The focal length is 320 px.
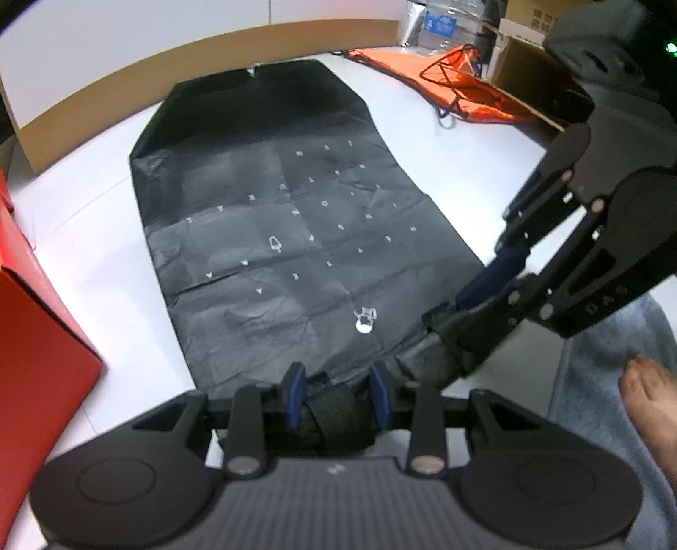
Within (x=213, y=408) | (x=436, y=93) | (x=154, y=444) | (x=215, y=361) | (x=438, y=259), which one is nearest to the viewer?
(x=154, y=444)

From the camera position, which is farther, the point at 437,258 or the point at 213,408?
the point at 437,258

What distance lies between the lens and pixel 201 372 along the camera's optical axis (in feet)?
0.515

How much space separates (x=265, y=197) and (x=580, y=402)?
267mm

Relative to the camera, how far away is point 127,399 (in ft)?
0.474

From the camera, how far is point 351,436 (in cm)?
13.3

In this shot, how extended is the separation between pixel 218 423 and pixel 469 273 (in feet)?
0.608

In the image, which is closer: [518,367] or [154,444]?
[154,444]

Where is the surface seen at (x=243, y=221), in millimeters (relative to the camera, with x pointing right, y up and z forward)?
(-65, 54, 207)

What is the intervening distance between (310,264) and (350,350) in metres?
0.062

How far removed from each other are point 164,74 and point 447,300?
65.2 cm

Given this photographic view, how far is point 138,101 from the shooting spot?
42.1cm

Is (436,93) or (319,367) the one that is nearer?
(319,367)

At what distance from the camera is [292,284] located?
0.617ft

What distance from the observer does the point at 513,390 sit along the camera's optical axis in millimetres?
161

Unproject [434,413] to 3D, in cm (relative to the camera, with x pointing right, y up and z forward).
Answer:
(2.8, -3.2, 8.1)

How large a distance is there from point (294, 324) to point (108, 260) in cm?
16.5

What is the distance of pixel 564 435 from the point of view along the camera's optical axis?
0.059m

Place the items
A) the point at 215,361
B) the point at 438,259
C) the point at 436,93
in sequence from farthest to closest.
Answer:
1. the point at 436,93
2. the point at 438,259
3. the point at 215,361

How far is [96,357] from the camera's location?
14.6cm

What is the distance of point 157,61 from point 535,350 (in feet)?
2.368

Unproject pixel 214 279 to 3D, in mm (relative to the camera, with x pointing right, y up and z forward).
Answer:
(-75, 12, 182)

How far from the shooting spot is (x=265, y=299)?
7.11 inches
